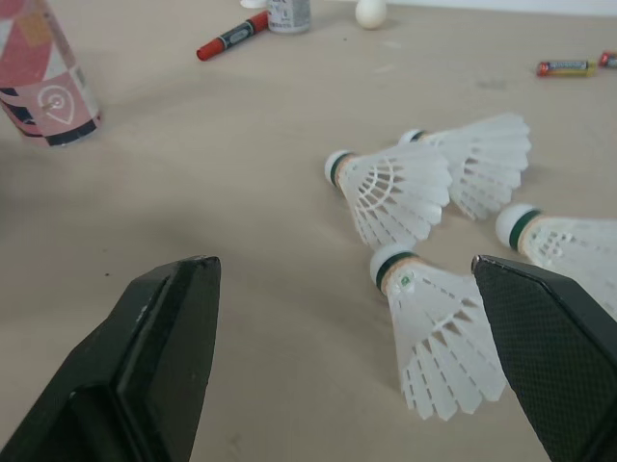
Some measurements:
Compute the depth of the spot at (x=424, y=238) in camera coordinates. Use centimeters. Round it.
22 cm

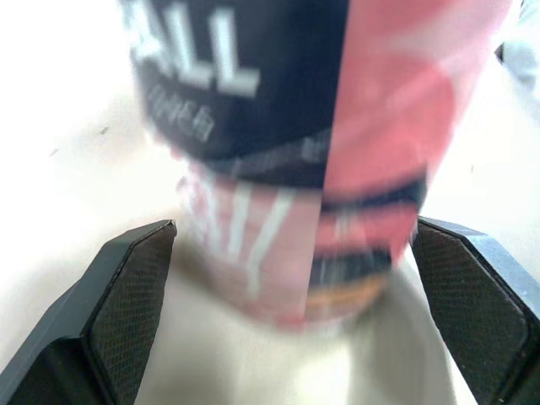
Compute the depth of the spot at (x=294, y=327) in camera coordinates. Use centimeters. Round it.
9 cm

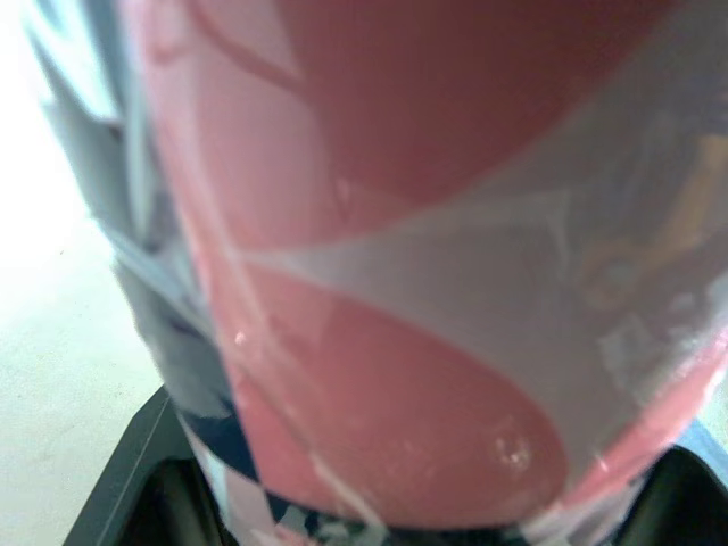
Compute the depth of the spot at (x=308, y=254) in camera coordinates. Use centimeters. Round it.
5 cm

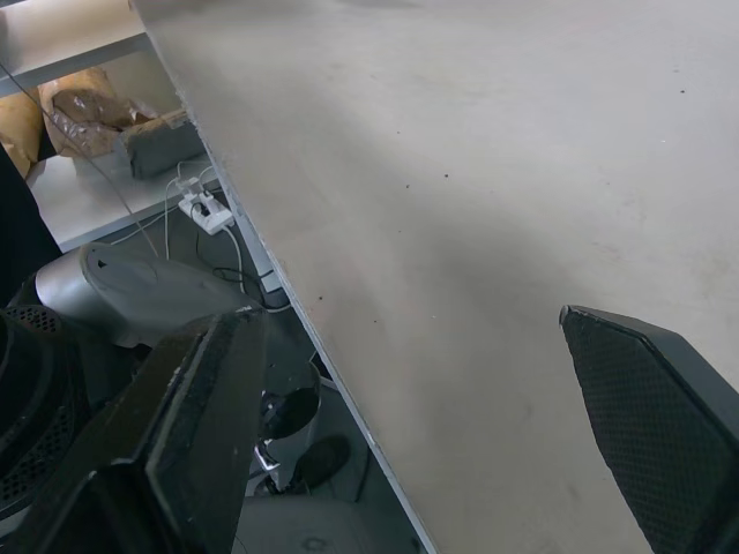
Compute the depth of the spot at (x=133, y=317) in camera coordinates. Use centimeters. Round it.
33 cm

